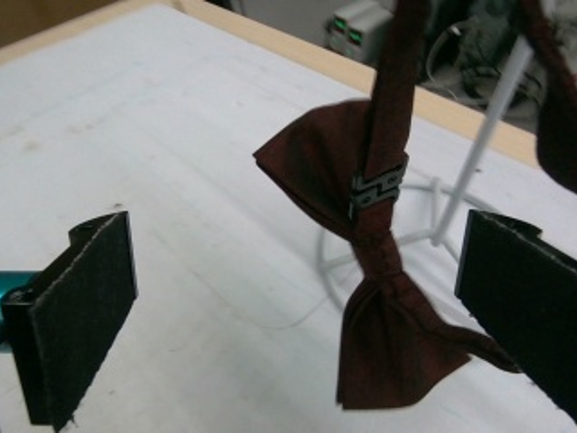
Query: Give me the depth of point (264, 239). Roughly is fine.
Result: It's about 28cm away.
Query: What is the depth value of point (430, 397)? Roughly is fine.
Result: Close to 21cm.
Query: how far is point (58, 121) from point (356, 56) in real life
Roughly is fine.
Result: Roughly 150cm.
